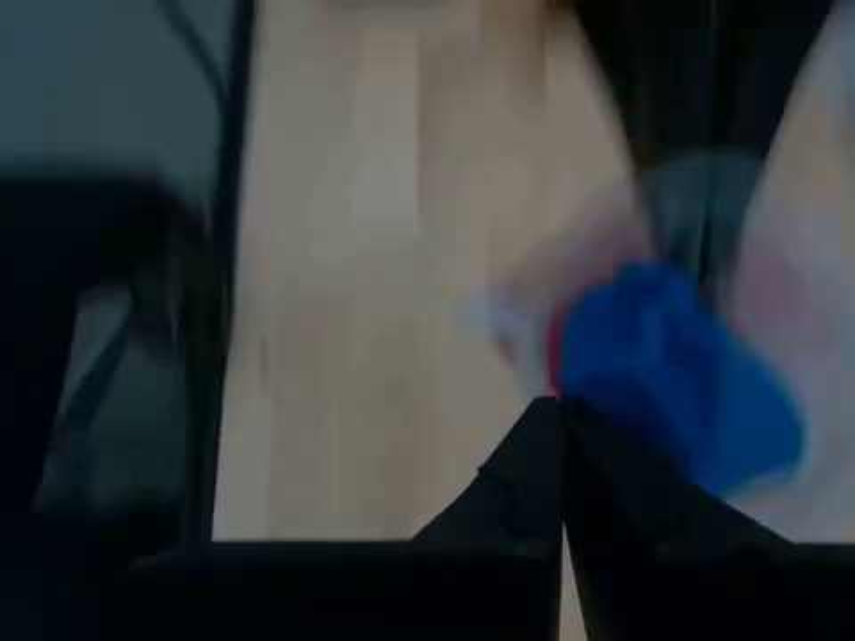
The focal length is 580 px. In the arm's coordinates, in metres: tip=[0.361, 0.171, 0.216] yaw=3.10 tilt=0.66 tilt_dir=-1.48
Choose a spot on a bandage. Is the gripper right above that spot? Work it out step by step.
Bandage: at (677, 378)
Spot straight below the gripper: (566, 473)
Error right in the image ≈ 0.023 m
Error up in the image ≈ 0.008 m
Image right, in the arm's axes = (cos(yaw), sin(yaw)) = (cos(3.10), sin(3.10)) = (-0.999, 0.042)
Image up, in the arm's axes = (-sin(yaw), cos(yaw)) = (-0.042, -0.999)
Move = error right × image right + error up × image up = 0.023 × (-0.999, 0.042) + 0.008 × (-0.042, -0.999) = (-0.023, -0.007) m
New position = tip + move = (0.361, 0.171) + (-0.023, -0.007) = (0.338, 0.164) m
Distance to move = √((-0.023)² + (-0.007)²) = 0.024 m
Lined up (within 0.02 m)? 0.024 ≥ 0.02, so no
